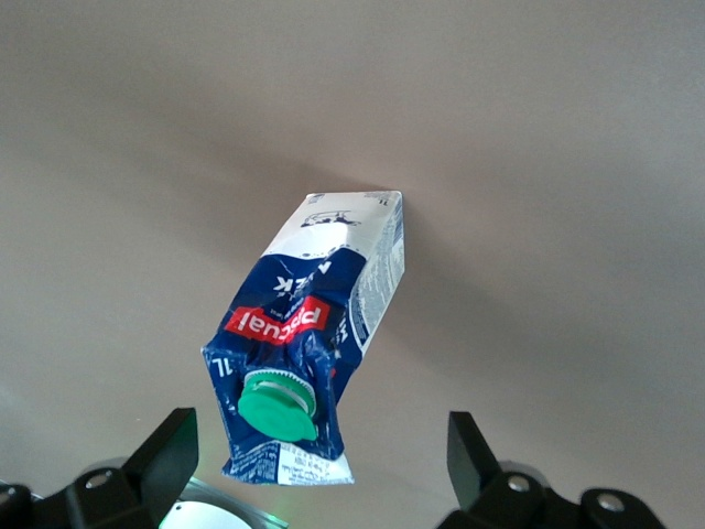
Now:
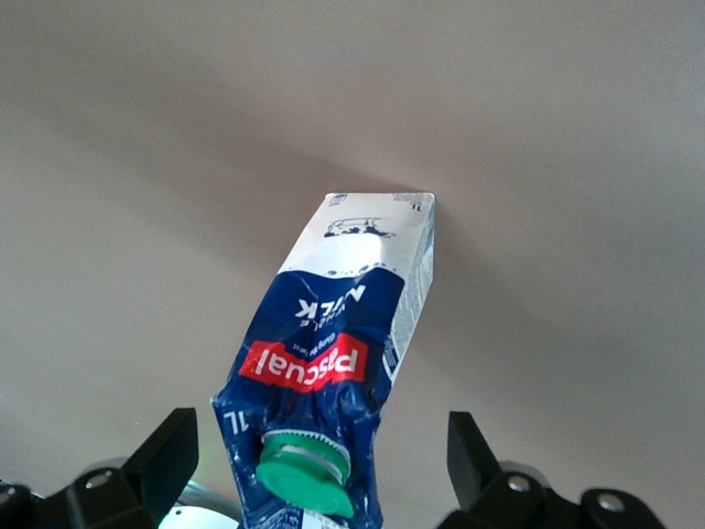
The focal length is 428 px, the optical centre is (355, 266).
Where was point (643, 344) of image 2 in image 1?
[596, 324]
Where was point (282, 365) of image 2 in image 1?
[261, 325]
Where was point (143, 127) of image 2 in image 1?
[144, 139]
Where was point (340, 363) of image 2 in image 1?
[306, 317]
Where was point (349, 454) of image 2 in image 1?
[314, 390]
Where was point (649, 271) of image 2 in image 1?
[593, 256]
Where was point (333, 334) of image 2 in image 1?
[302, 298]
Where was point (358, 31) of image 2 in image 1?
[328, 53]
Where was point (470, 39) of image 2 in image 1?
[423, 57]
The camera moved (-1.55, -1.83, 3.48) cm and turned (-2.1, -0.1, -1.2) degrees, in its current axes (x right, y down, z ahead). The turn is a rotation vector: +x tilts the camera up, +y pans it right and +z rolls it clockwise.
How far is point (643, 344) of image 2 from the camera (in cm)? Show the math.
In image 1: (596, 324)
Lens distortion: small
With the camera's turn undone = (596, 324) rotated by (2.1, 0.1, 1.2) degrees = (595, 313)
Disparity in x = 595 - 643 = -48 px
Pixels from centre = 595 - 355 = 240 px
Depth = (focal length · move right - pixels from centre · move ahead) / disparity = (428 · (-1.55) - 240 · 3.48) / (-48) = (-663.4 - 835.2) / (-48) = -1498.6 / (-48) = 31.2 cm
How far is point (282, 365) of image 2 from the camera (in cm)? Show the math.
In image 1: (261, 325)
Lens distortion: small
With the camera's turn undone = (261, 325) rotated by (2.1, 0.1, 1.2) degrees = (261, 307)
Disparity in y = 307 - 365 = -58 px
Pixels from centre = 307 - 266 = 41 px
Depth = (focal length · move down - pixels from centre · move ahead) / disparity = (428 · (-1.83) - 41 · 3.48) / (-58) = (-783.24 - 142.68) / (-58) = -925.92 / (-58) = 16.0 cm
